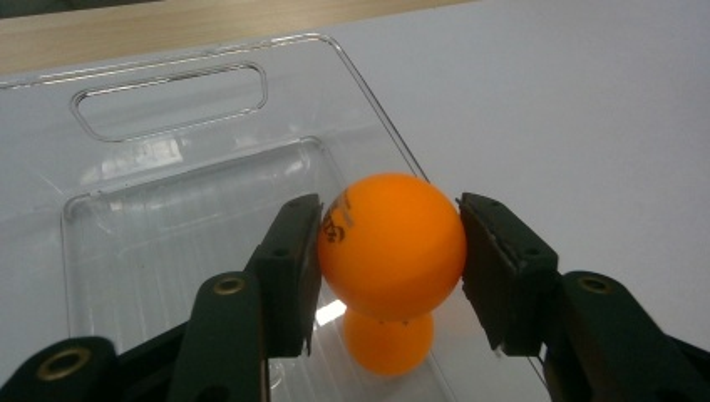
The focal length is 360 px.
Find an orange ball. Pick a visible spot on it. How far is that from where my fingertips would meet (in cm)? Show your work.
Where the fingertips would meet: at (386, 225), depth ≈ 11.4 cm
Orange ball: at (391, 235), depth ≈ 7.4 cm
Forward = object depth - fingertip depth = 7.4 - 11.4 = -4.0 cm
Right of the fingertips ≈ -0.2 cm
Down from the fingertips ≈ -0.1 cm
Total distance = sqrt(forward^2 + right^2 + down^2) = sqrt((-4.0)^2 + (-0.2)^2 + (-0.1)^2) = 4.0 cm
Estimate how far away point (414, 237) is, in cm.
7.4
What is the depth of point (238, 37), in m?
0.321
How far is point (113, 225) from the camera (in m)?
0.199
